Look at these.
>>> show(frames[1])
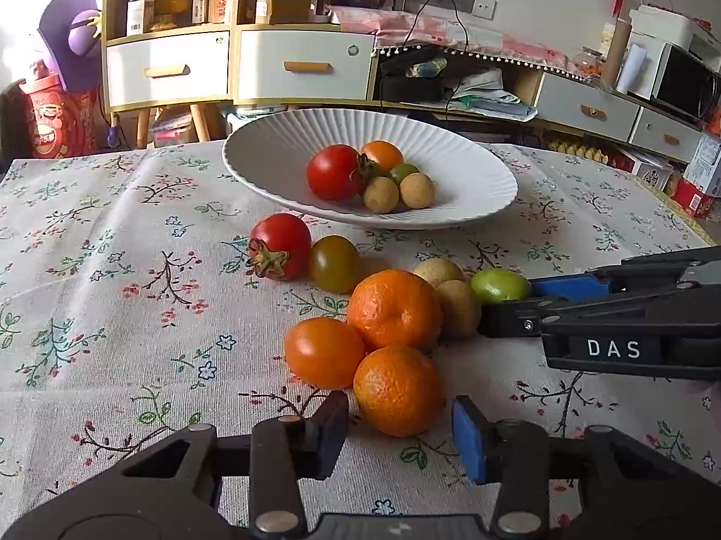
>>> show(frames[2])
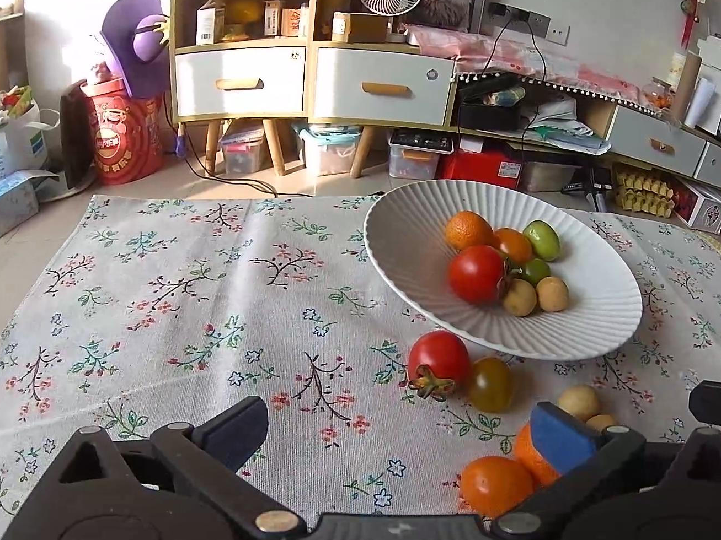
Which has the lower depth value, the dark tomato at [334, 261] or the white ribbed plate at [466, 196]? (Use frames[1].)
dark tomato
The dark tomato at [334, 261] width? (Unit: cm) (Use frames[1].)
2.7
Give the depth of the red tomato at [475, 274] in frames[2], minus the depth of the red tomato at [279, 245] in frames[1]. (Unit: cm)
5.5
